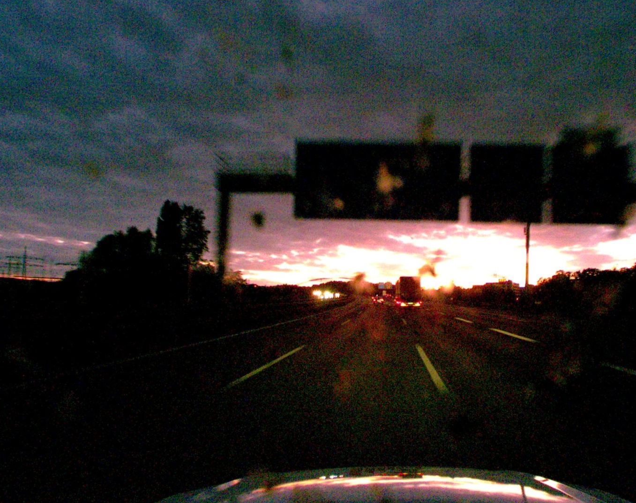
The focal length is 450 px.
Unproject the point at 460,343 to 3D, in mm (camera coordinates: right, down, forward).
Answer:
(4553, 2888, 14057)

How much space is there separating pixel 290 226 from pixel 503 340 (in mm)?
14036

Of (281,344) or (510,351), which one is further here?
(281,344)

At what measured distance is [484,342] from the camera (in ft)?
46.1

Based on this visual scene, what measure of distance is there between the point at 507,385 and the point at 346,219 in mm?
18249

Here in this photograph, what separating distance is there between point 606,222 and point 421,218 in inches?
381

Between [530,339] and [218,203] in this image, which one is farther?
[218,203]

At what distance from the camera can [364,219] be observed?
974 inches

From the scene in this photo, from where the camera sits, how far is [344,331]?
21015 millimetres

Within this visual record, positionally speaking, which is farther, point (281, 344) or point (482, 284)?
point (482, 284)

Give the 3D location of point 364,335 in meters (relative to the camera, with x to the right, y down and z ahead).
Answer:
(1.87, 3.37, 18.34)

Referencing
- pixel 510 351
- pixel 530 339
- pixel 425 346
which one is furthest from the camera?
pixel 530 339

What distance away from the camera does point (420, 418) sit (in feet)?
17.9

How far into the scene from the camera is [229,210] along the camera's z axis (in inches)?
1076

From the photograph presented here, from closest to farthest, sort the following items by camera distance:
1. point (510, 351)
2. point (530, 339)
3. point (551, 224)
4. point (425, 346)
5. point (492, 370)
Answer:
1. point (492, 370)
2. point (510, 351)
3. point (425, 346)
4. point (530, 339)
5. point (551, 224)

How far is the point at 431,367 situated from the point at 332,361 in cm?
260

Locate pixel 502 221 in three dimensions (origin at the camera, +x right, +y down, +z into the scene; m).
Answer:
(9.73, -1.64, 23.32)

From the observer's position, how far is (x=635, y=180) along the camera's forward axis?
72.9ft

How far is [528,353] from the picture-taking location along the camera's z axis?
11.1m

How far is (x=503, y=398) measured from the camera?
6245 mm

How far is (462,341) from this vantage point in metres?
14.7

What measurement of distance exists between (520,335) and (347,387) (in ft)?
36.3

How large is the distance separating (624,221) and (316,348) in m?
18.6
